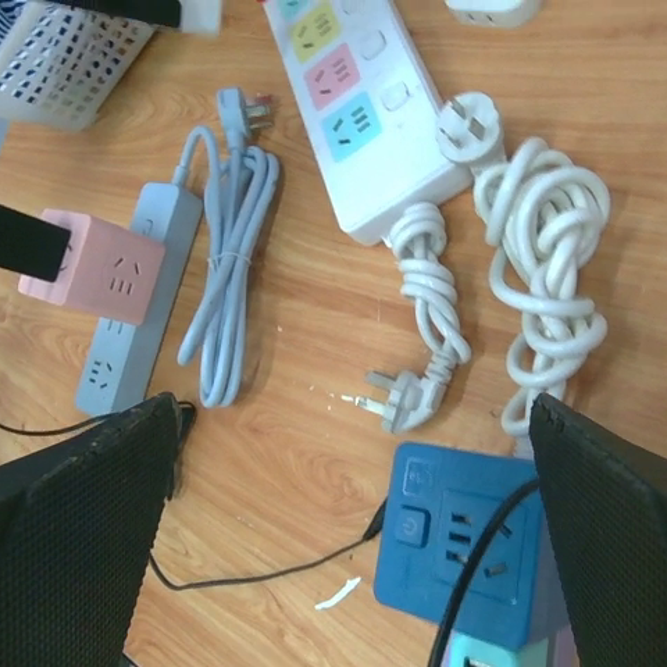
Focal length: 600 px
Horizontally in the image, the plug at (470, 135) is, relative to the pink socket block at (106, 281), to the right.
On the horizontal axis of the image, the gripper is positioned relative to the black adapter at (11, 242) on the right.
In this shot, the vertical image direction of the pink socket block at (106, 281) with respect to the plug at (470, 135) is down.
